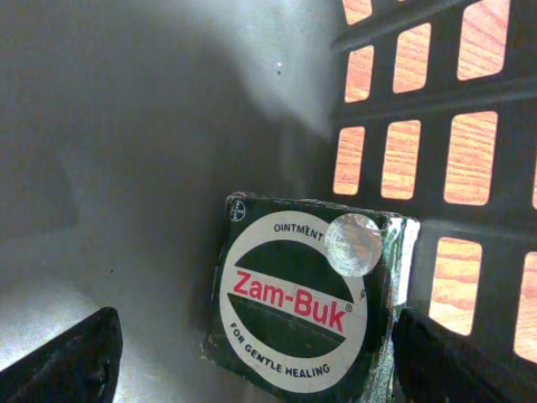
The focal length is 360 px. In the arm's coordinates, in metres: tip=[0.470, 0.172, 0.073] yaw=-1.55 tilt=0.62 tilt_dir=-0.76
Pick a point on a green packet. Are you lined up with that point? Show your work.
Green packet: pixel (310, 287)
Spot straight below the gripper: (190, 283)
Offset right in the image ≈ 0.023 m
Offset up in the image ≈ 0.008 m
Image right, in the arm's axes = (cos(yaw), sin(yaw)) = (cos(-1.55), sin(-1.55)) = (0.021, -1.000)
Image up, in the arm's axes = (-sin(yaw), cos(yaw)) = (1.000, 0.021)
Move = offset right × image right + offset up × image up = 0.023 × (0.021, -1.000) + 0.008 × (1.000, 0.021) = (0.008, -0.023) m
Goal = tip + move = (0.470, 0.172) + (0.008, -0.023) = (0.478, 0.149) m
Length of the move = √(0.008² + (-0.023)²) = 0.024 m
Lined up (within 0.02 m)? 0.024 ≥ 0.02, so no
